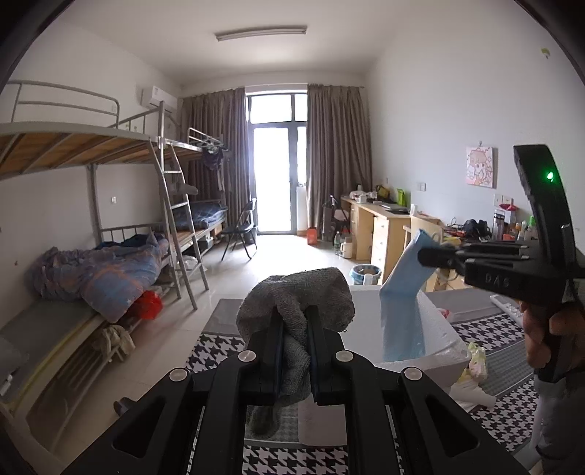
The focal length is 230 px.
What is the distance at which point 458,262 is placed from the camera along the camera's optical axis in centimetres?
14.6

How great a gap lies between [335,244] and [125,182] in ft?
9.846

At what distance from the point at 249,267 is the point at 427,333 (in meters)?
2.578

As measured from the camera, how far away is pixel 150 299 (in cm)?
150.6

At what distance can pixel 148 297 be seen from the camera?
1502mm

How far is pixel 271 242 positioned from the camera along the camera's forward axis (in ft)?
12.111

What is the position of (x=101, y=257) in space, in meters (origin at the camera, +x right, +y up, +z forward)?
(-1.317, -0.016, 1.120)

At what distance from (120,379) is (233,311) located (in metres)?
1.208

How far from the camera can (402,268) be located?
0.215m

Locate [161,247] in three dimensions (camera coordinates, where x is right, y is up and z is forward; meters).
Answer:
(-1.086, 0.061, 1.610)

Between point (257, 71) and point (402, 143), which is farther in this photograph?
point (257, 71)

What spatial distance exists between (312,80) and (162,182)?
10.581 feet

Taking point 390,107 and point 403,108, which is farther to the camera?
point 390,107

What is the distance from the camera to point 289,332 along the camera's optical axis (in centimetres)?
10.1

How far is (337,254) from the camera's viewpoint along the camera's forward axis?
10.165 feet

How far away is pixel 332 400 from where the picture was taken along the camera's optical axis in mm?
65

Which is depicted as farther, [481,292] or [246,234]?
[246,234]

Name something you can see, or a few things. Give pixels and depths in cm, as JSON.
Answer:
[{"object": "blue cloth", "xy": [404, 292], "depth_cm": 22.8}, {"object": "grey towel", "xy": [296, 296], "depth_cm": 10.9}, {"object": "foam box", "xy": [439, 329], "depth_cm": 20.8}]
